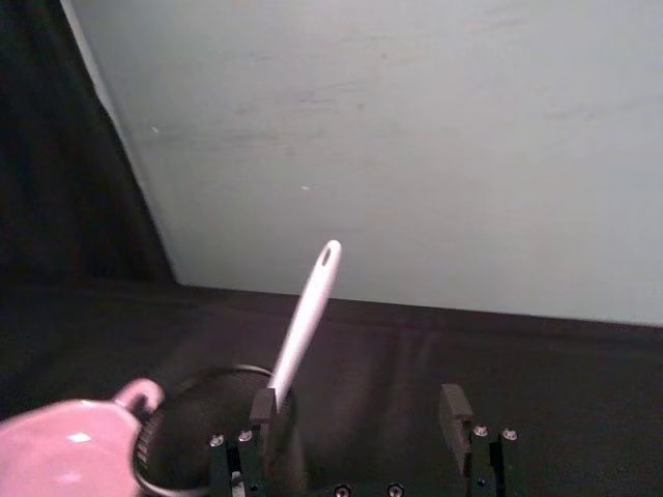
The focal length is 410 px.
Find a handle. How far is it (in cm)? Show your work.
Position in the image: (316, 292)
Edges: (292, 318), (315, 328)
Span in pixels = √((315 - 292)² + (328 - 318)²) = 25 px
Real span ≈ 1.4 cm
Distance from the camera = focal length × real span / span in pixels = 410 × 1.4 / 25 = 23.0 cm
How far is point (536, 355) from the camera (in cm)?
36.4
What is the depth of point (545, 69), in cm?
56.9
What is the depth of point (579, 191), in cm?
62.7
